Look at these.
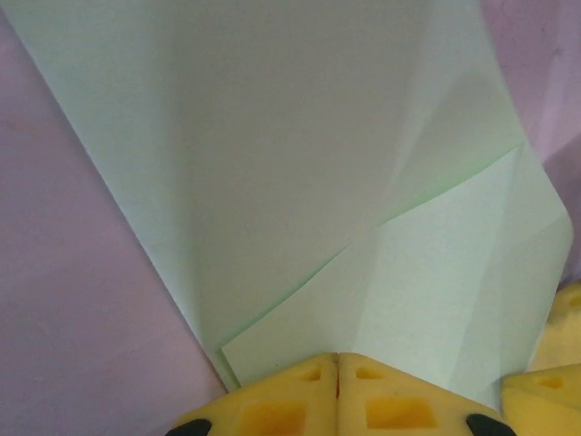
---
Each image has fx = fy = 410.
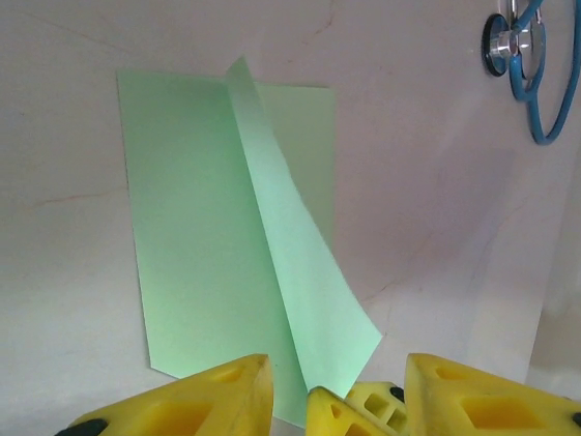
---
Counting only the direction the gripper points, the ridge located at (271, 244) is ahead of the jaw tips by 84 mm.
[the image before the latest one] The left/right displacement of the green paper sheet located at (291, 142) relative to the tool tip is 10 mm to the left.
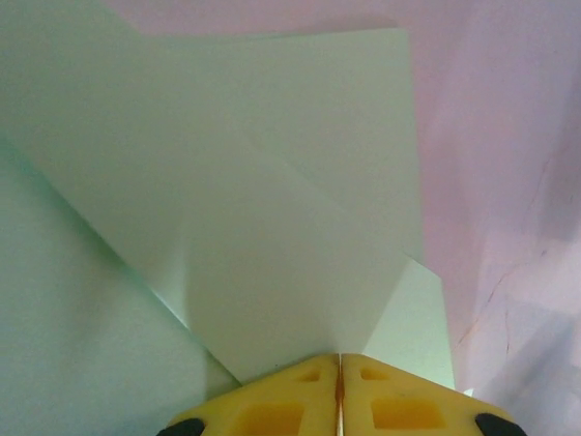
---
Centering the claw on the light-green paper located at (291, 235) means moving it 10 mm to the left and 35 mm up.
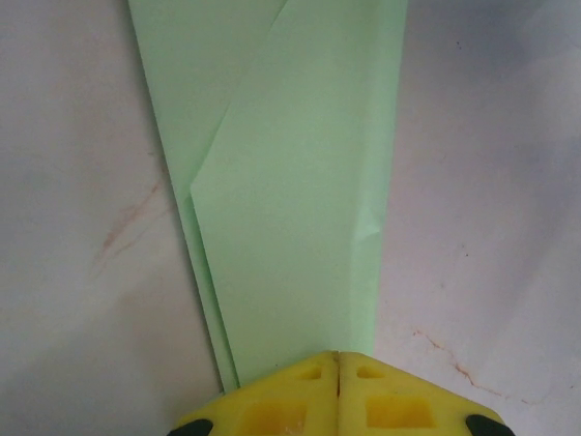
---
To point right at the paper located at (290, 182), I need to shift 10 mm to the left and 42 mm up.
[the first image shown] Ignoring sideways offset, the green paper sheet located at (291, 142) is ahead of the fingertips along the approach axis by 11 mm.
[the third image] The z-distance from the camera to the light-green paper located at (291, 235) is 81 mm.
